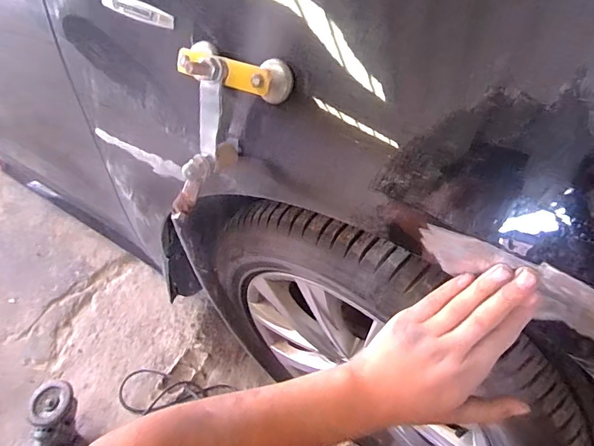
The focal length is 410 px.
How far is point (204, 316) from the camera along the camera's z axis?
1091 mm

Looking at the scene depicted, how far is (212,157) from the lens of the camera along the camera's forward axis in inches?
14.63

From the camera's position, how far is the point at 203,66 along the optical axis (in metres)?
0.319

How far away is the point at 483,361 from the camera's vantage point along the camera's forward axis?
12.70 inches

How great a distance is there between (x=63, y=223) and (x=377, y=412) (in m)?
1.342

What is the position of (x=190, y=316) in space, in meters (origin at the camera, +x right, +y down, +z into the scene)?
(-0.283, 0.247, 1.099)

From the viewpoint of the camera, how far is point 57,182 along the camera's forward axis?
1533 mm

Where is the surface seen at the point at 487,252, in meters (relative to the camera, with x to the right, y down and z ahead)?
(0.140, 0.022, 0.306)

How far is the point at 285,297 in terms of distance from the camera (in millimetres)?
653

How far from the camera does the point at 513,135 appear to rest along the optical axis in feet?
0.912

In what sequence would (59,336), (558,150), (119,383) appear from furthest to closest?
1. (59,336)
2. (119,383)
3. (558,150)

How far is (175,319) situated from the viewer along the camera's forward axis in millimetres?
1098

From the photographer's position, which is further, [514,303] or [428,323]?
[428,323]

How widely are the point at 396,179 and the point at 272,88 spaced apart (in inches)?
4.78

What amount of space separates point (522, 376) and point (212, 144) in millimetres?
370

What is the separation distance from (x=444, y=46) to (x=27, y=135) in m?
1.639

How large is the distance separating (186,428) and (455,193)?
28.3 cm

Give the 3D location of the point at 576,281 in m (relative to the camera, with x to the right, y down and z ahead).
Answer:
(0.193, 0.040, 0.286)

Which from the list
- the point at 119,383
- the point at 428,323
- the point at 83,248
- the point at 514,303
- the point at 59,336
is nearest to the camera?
the point at 514,303

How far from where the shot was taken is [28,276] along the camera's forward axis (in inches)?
48.57

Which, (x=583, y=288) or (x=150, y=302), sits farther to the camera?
(x=150, y=302)

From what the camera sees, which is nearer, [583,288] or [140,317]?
[583,288]
